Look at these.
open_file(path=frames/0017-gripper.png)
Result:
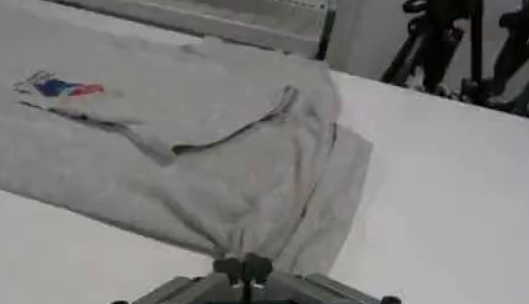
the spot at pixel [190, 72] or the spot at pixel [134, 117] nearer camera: the spot at pixel [134, 117]
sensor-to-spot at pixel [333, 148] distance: 360 mm
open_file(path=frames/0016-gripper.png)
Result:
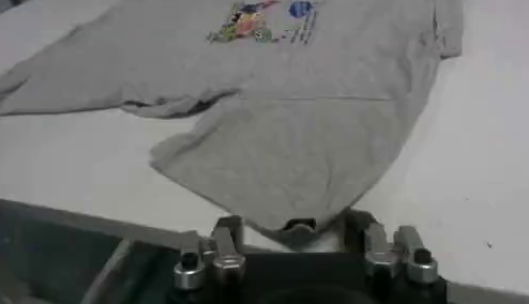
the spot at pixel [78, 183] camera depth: 317 mm
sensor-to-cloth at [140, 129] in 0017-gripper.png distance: 330 mm
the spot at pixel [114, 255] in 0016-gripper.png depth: 1035 mm
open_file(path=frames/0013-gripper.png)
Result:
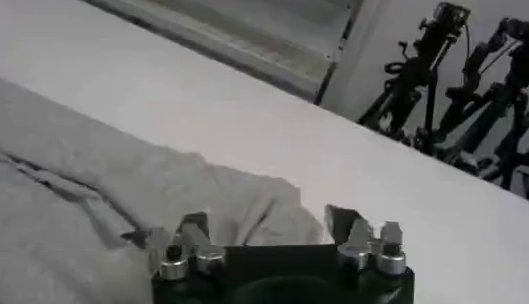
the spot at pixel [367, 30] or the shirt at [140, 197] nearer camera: the shirt at [140, 197]
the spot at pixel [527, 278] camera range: 382 mm
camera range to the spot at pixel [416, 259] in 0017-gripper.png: 262 mm
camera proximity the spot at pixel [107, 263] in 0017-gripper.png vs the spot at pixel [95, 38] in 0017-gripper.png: the spot at pixel [107, 263] in 0017-gripper.png
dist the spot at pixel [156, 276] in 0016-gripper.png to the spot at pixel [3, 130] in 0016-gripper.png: 684 mm
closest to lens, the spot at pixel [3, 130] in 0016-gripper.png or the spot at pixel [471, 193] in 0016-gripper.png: the spot at pixel [471, 193] in 0016-gripper.png
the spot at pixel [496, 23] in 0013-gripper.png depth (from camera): 1260 mm
